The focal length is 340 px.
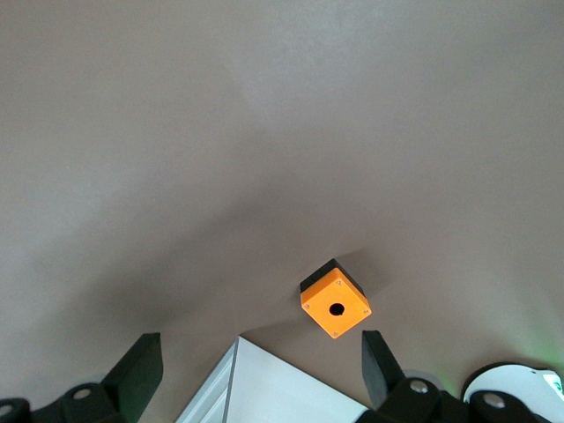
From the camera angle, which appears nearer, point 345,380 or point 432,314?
point 432,314

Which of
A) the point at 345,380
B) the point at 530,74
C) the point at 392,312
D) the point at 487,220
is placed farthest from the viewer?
the point at 345,380

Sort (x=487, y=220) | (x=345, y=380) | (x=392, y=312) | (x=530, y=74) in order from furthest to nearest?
(x=345, y=380) → (x=392, y=312) → (x=487, y=220) → (x=530, y=74)

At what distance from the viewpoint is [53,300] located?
0.56 metres

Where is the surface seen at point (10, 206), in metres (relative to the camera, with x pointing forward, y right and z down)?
(0.506, -0.410, -0.009)

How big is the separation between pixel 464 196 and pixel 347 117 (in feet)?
0.69

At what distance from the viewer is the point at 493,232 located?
0.51 meters

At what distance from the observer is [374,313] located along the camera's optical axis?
1.835ft

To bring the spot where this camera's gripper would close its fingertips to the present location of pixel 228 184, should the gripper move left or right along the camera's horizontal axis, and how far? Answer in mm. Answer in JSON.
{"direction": "left", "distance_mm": 69}

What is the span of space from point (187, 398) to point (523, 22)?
30.45 inches

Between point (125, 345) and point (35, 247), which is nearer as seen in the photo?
point (35, 247)

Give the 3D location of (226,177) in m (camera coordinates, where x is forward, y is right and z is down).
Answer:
(0.489, -0.083, -0.051)

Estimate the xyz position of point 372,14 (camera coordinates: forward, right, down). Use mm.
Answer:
(421, 110, -247)

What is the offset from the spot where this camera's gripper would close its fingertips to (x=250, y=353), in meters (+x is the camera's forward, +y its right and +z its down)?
(0.382, -0.043, 0.167)

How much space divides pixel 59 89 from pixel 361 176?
42.9cm

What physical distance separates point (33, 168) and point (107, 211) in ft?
0.39

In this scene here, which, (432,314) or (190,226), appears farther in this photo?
(432,314)

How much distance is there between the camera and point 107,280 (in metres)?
0.54

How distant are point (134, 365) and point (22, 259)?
21.48 inches

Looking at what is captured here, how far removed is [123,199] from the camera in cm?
50.1

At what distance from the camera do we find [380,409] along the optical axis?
0.09 metres

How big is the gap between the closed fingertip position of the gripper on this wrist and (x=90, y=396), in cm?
7.8

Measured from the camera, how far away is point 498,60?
43.7 centimetres

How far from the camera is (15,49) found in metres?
0.44

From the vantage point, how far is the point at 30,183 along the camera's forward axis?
495 millimetres

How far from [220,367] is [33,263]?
34.3 centimetres

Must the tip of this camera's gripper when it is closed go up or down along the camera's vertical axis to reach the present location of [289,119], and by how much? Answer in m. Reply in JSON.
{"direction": "up", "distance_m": 0.187}
